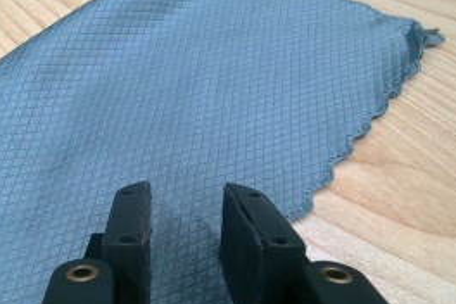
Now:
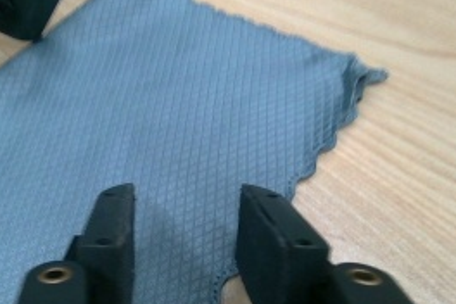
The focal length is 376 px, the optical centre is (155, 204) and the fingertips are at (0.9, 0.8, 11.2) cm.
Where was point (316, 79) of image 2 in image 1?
[382, 38]
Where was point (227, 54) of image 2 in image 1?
[298, 13]
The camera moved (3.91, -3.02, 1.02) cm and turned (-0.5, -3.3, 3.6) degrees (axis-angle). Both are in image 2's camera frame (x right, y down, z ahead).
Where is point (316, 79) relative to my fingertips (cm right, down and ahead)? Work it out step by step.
Match in image 1: (382, 38)
Lens distortion: small
With the camera's turn undone = (382, 38) rotated by (0.5, 3.3, -3.6) degrees = (402, 13)
Shift in x = 402 - 316 = 86 px
Pixels from centre = 402 - 155 = 247 px
Depth = (focal length * move right - pixels from centre * move ahead) / shift = (376 * 3.91 - 247 * 1.02) / 86 = (1470.16 - 251.94) / 86 = 1218.22 / 86 = 14.2 cm
Right of the camera = (x - centre x) * depth / focal length = (316 - 155) * 14.2 / 376 = 6.1 cm
Down from the camera = (y - centre y) * depth / focal length = (79 - 204) * 14.2 / 376 = -4.7 cm
From the fingertips = (right, down, depth) - fingertips = (6.1, -4.7, 14.2) - (0.9, 0.8, 11.2) = (5.2, -5.5, 3.0) cm
Would the fingertips close on that exact spot? no
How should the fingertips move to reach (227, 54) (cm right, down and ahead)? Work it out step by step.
Match in image 1: (298, 13)
Lens distortion: small
With the camera's turn undone = (298, 13) rotated by (0.5, 3.3, -3.6) degrees = (311, -5)
Shift in x = 311 - 227 = 84 px
Pixels from centre = 311 - 155 = 156 px
Depth = (focal length * move right - pixels from centre * move ahead) / shift = (376 * 3.91 - 156 * 1.02) / 84 = (1470.16 - 159.12) / 84 = 1311.04 / 84 = 15.6 cm
Right of the camera = (x - centre x) * depth / focal length = (227 - 155) * 15.6 / 376 = 3.0 cm
Down from the camera = (y - centre y) * depth / focal length = (54 - 204) * 15.6 / 376 = -6.2 cm
From the fingertips = (right, down, depth) - fingertips = (3.0, -6.2, 15.6) - (0.9, 0.8, 11.2) = (2.1, -7.0, 4.4) cm
Would the fingertips close on that exact spot? no
